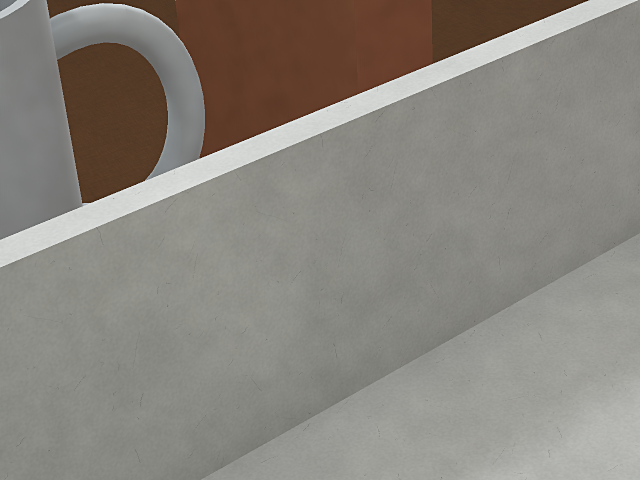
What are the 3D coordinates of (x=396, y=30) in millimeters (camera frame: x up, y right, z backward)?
(208, 76, -1293)

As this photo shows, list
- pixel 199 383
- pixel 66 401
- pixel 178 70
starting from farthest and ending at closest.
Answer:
pixel 178 70, pixel 199 383, pixel 66 401

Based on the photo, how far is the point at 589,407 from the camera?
1.000ft

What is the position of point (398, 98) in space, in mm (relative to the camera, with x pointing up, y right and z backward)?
(31, 17, -287)

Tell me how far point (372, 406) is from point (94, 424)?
74mm

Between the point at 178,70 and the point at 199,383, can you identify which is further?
the point at 178,70

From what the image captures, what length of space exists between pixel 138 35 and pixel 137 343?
9.7 centimetres

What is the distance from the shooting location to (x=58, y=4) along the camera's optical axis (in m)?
3.04

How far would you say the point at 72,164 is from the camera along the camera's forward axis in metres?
0.33

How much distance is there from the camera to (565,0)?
9.440 ft

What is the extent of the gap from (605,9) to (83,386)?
160mm

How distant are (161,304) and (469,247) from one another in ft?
0.30

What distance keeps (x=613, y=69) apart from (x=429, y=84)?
2.55 inches

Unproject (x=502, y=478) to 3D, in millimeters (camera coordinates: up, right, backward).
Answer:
(-52, 40, -286)

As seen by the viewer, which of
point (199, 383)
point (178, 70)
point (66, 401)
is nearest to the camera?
point (66, 401)

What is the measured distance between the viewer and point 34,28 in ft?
0.99

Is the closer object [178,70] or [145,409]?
[145,409]

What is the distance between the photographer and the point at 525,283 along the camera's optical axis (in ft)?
1.12

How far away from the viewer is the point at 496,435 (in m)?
0.30

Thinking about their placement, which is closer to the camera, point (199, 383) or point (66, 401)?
point (66, 401)

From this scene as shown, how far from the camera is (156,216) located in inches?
10.03

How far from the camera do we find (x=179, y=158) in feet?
1.15

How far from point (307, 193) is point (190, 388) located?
49 mm
